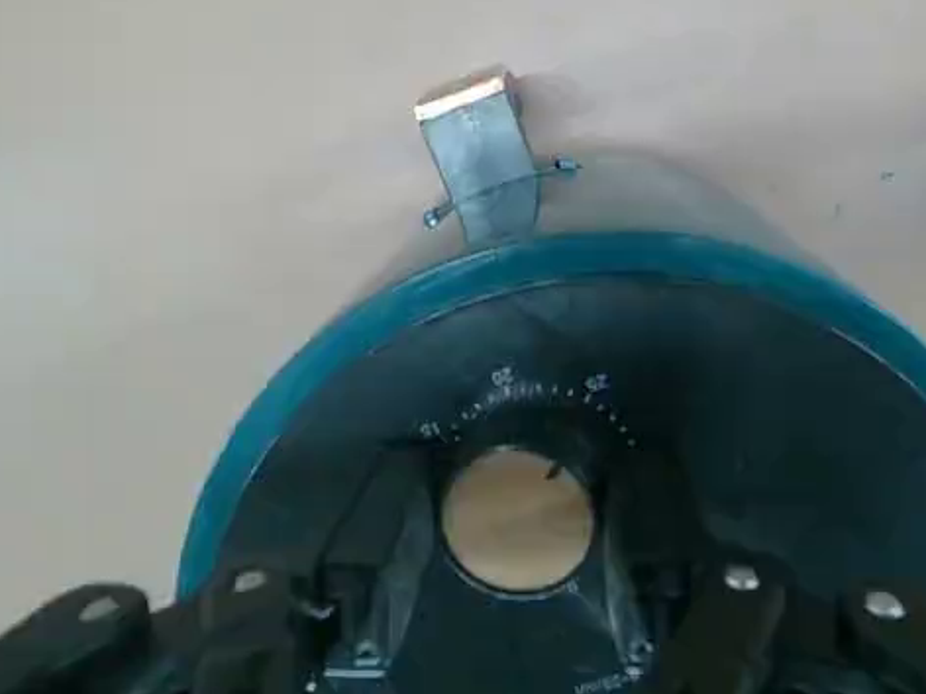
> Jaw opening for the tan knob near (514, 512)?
around 3.0 cm
